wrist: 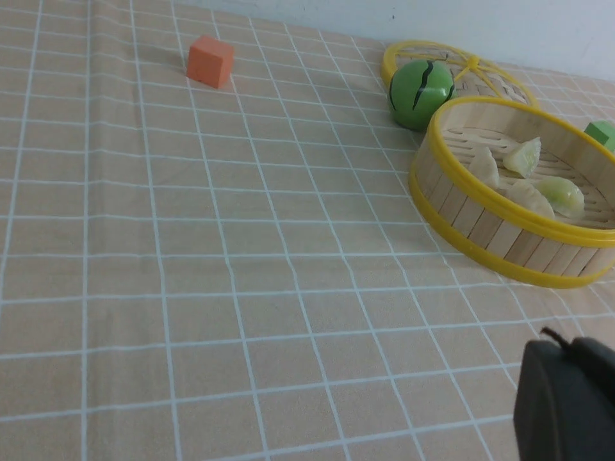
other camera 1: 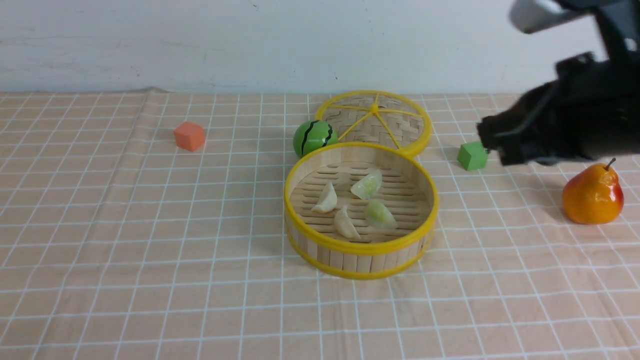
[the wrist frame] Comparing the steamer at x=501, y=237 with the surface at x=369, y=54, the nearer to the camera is the steamer at x=501, y=237.
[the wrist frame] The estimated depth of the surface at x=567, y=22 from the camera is 872 millimeters.
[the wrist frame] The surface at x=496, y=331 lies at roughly 473 millimeters from the camera.
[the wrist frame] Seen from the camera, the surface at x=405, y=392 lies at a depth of 399 millimeters.
